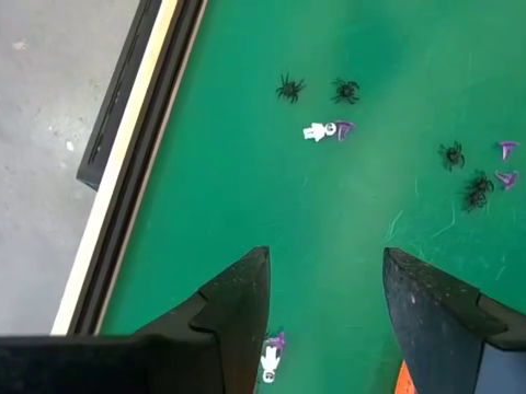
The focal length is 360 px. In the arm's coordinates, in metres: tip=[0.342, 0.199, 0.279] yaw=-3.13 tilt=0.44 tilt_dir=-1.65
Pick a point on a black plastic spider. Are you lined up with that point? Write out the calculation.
Black plastic spider: at (290, 87)
Going straight down, the gripper lands at: (295, 240)
Offset right in the image ~ -0.005 m
Offset up in the image ~ 0.171 m
Image right, in the arm's axes = (cos(yaw), sin(yaw)) = (cos(-3.13), sin(-3.13)) = (-1.000, -0.012)
Image up, in the arm's axes = (-sin(yaw), cos(yaw)) = (0.012, -1.000)
Move = offset right * image right + offset up * image up = -0.005 * (-1.000, -0.012) + 0.171 * (0.012, -1.000) = (0.007, -0.171) m
Goal = tip + move = (0.342, 0.199) + (0.007, -0.171) = (0.349, 0.028) m
Distance to move = sqrt(0.007**2 + (-0.171)**2) = 0.171 m
Lined up (within 0.02 m)? 0.171 >= 0.02, so no
